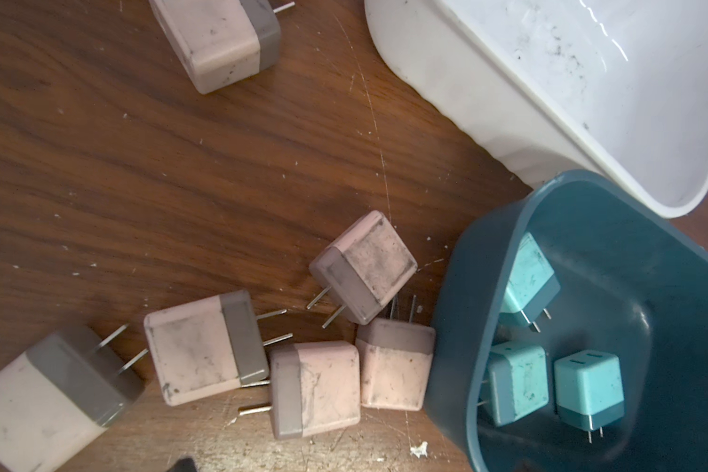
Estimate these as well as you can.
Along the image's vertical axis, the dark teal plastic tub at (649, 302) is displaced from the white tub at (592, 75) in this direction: down.
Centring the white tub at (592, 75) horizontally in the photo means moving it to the left.
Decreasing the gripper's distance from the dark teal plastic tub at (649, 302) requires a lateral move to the right.
